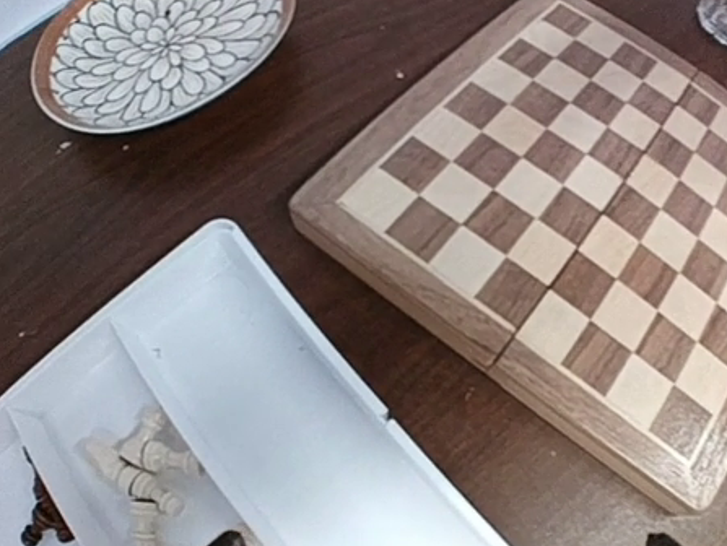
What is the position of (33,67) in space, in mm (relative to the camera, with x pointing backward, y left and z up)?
(-344, 251, 151)

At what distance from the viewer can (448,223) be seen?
296 millimetres

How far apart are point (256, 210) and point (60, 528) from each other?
218 mm

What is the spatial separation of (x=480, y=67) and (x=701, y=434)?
26.6 cm

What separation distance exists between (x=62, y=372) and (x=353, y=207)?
187mm

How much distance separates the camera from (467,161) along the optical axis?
1.025 ft

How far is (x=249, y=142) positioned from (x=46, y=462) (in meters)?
0.23

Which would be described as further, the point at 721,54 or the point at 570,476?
the point at 721,54

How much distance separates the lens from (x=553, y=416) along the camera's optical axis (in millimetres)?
259

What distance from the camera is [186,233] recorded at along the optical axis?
0.33 meters

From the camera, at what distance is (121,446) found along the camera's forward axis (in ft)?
0.90

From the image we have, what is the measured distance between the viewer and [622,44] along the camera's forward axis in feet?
1.16

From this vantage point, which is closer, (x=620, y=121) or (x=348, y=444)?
(x=348, y=444)

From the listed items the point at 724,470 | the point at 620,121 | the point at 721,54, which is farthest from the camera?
the point at 721,54

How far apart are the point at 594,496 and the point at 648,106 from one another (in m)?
0.26

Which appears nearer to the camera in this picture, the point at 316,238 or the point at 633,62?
the point at 316,238

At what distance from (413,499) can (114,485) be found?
16.2 cm

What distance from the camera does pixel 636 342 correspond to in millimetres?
265

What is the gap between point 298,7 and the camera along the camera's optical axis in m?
0.41

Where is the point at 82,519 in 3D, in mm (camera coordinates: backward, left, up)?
(-245, 152, -126)

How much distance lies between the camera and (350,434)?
10.82 inches

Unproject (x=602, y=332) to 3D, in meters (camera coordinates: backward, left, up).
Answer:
(-0.268, -0.125, -0.031)

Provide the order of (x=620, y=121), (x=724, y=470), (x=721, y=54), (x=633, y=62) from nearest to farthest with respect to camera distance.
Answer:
(x=724, y=470)
(x=620, y=121)
(x=633, y=62)
(x=721, y=54)
